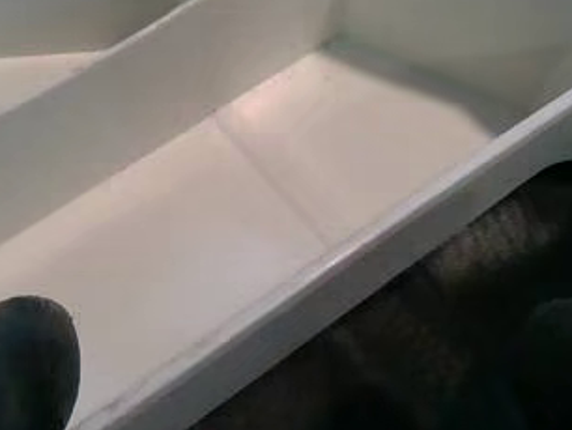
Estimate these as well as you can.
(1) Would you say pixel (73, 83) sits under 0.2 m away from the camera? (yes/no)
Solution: Yes
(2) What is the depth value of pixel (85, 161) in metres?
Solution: 0.141
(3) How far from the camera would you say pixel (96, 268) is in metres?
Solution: 0.139
